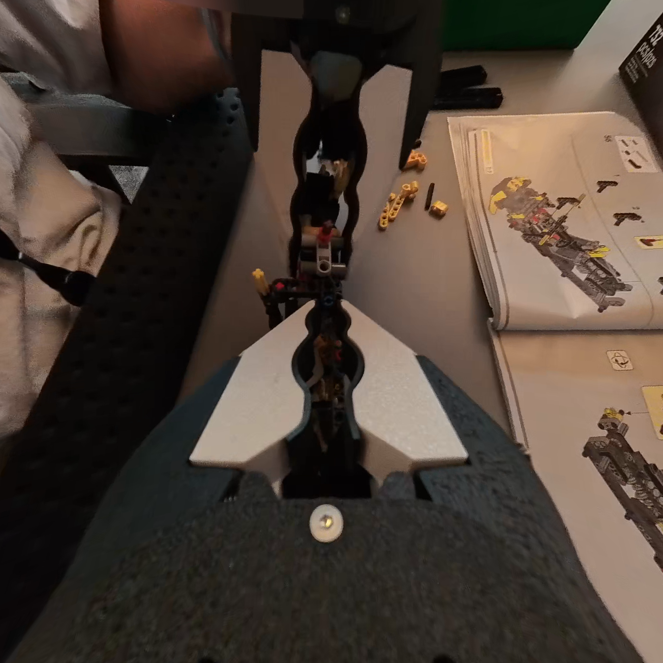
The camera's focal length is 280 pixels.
depth from camera for pixel (353, 239)
[inches] Reply in plain English. -> About 6.0 in from the camera.
From where the camera sits, does pixel (591, 4) lie nearer than pixel (406, 257)? Yes or no? -> No.
How much farther from the viewer is pixel (587, 51) than pixel (263, 265)? [inches] Reply in plain English. -> Approximately 3.6 in.
Depth of pixel (647, 577) from the viewer? [inches] Reply in plain English. -> About 7.0 in.
What's the range from the camera to pixel (157, 367)? [inches] Reply in plain English. -> 8.5 in or so.
